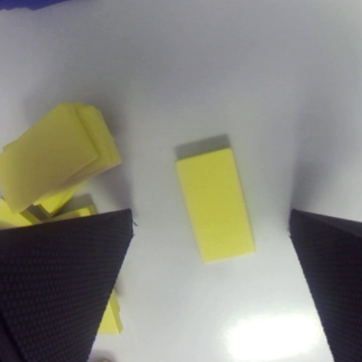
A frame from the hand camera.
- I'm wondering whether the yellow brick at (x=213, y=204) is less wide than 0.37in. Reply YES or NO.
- NO
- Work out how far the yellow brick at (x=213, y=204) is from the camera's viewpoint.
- 11cm, roughly.
